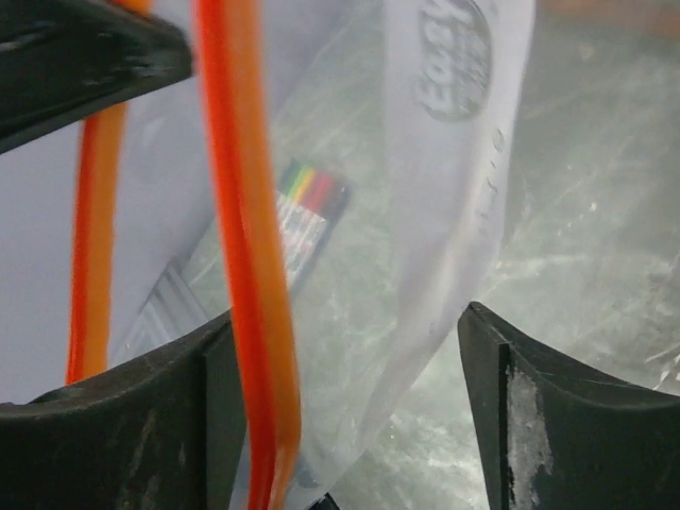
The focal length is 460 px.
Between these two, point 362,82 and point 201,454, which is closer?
point 201,454

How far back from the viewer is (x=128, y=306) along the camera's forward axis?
0.659 m

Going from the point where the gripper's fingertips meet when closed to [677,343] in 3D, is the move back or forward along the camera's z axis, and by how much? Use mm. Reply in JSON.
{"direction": "forward", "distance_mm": 123}

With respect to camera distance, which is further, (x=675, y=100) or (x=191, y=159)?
(x=191, y=159)

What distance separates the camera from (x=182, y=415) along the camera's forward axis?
0.304 ft

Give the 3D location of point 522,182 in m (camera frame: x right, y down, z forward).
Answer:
(0.149, -0.060, 0.366)

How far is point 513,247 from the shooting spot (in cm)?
35.6

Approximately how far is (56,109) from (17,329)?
1.768 ft

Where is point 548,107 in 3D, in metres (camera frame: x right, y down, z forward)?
(0.174, -0.122, 0.368)

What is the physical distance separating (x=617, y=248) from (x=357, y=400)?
0.247 m

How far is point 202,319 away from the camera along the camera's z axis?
1.910ft

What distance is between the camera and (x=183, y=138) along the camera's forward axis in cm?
56.7

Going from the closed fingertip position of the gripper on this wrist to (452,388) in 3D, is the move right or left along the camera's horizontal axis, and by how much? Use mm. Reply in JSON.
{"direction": "right", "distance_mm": 83}

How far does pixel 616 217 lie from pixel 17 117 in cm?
34.0

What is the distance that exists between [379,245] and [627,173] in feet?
0.710

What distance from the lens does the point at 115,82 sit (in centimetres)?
14.8

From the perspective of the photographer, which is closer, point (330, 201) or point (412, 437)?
point (412, 437)

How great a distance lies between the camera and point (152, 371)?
3.54 inches

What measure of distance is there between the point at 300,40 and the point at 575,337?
476 millimetres

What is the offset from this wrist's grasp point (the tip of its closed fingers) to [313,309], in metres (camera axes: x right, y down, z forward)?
(-0.032, 0.038, 0.324)

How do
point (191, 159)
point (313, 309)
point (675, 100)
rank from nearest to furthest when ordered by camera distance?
point (675, 100), point (313, 309), point (191, 159)

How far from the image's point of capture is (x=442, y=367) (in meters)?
0.370

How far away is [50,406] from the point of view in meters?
0.070

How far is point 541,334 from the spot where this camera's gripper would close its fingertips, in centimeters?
23.1

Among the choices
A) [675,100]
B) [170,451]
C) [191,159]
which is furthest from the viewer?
[191,159]

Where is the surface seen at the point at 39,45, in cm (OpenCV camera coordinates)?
(-8.4, -5.9, 13.6)

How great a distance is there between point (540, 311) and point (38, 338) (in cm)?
58.8
